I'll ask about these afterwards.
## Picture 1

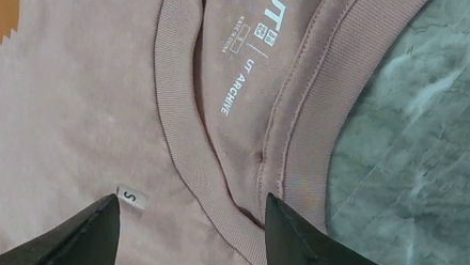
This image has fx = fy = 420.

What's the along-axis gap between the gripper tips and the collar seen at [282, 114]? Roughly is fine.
4 centimeters
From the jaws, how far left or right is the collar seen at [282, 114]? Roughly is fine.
right by 4 centimeters
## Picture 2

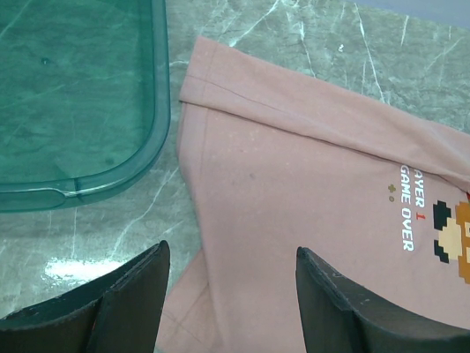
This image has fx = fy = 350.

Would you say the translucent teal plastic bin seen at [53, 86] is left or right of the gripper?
left
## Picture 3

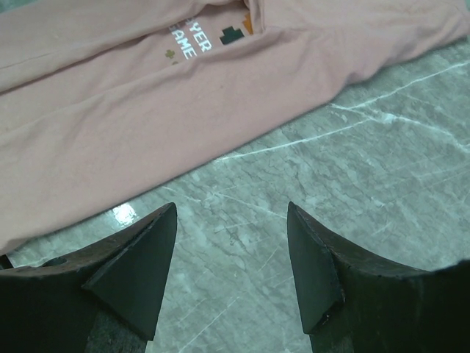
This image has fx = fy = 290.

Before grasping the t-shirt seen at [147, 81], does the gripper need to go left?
yes
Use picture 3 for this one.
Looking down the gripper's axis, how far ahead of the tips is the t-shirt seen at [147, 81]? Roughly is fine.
21 centimeters
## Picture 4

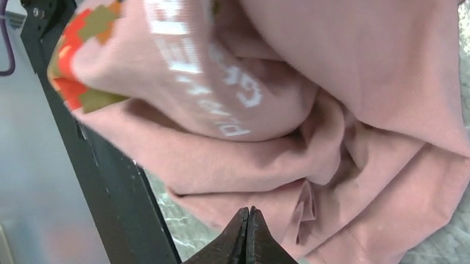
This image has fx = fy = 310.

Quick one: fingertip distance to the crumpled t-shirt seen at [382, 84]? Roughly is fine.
10 centimeters
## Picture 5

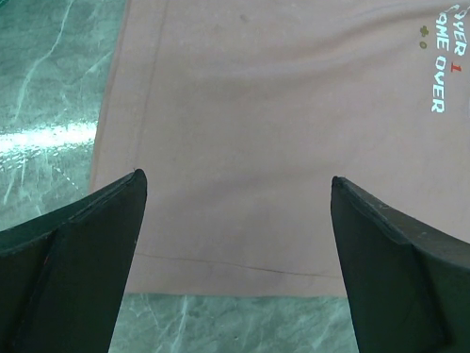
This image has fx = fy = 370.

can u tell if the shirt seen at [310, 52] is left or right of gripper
right
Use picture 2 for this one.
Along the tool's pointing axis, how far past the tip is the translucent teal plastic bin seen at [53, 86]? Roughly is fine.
25 centimeters
